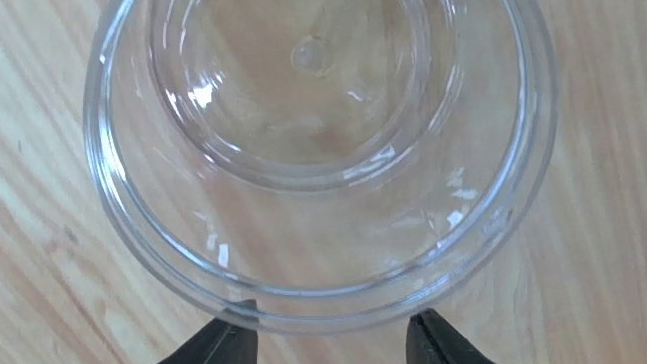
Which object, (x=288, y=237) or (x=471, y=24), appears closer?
(x=471, y=24)

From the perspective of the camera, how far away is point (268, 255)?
19.8cm

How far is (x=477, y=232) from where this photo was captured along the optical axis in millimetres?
200

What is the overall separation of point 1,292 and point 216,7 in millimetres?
107

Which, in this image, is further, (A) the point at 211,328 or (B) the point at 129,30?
(B) the point at 129,30

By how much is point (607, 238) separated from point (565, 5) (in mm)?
75

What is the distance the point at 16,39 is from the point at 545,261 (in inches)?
6.38

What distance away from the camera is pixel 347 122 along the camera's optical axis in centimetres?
18.1

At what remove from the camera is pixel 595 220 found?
7.72 inches

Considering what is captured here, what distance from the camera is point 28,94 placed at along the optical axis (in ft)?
0.551

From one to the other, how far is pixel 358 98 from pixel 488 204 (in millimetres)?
53

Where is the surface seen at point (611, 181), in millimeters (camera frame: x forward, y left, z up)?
(191, -86, 0)

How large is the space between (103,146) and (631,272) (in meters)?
0.167

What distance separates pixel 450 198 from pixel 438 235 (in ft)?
0.043

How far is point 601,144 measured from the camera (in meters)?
0.186

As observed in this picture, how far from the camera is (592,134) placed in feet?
0.604

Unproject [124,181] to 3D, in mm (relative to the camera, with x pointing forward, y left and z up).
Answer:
(182, 56, 0)

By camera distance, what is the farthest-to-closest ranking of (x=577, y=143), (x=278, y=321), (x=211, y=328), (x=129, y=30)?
(x=278, y=321) → (x=577, y=143) → (x=129, y=30) → (x=211, y=328)

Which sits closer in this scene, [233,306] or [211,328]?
[211,328]

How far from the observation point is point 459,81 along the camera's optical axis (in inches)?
6.99

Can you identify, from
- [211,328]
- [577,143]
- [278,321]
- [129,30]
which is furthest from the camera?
[278,321]

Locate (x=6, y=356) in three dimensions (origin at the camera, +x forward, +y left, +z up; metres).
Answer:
(0.202, 0.102, -0.056)

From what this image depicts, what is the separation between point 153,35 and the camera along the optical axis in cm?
16.6
